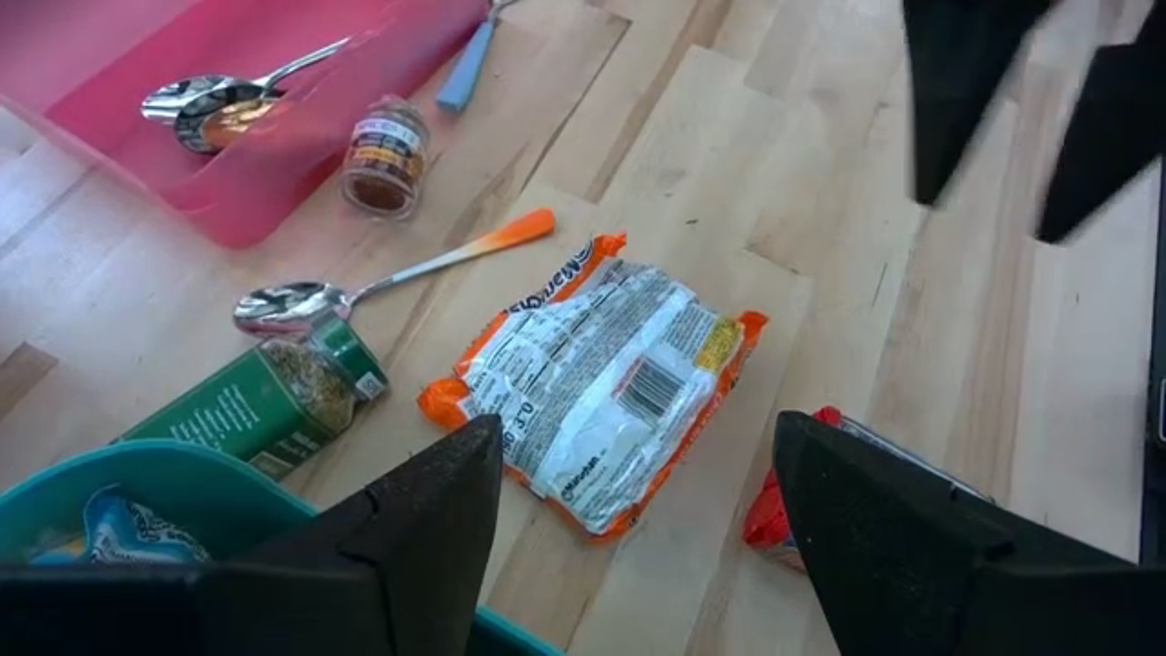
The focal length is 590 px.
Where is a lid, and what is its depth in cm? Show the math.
Position in the image: (334, 338)
Edges: (316, 321), (383, 391)
Apparent span = √((383 − 316)² + (391 − 321)²) = 97 px
Physical span ≈ 4.2 cm
Depth = focal length × physical span / apparent span = 590 × 4.2 / 97 = 25.5 cm
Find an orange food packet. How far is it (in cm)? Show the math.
Position in the image: (602, 365)
Edges: (514, 477), (661, 272)
Apparent span = √((661 − 514)² + (477 − 272)²) = 252 px
Physical span ≈ 12.1 cm
Depth = focal length × physical span / apparent span = 590 × 12.1 / 252 = 28.3 cm
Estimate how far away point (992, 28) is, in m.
0.168
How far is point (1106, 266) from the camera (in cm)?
35.1
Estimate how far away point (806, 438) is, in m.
0.093
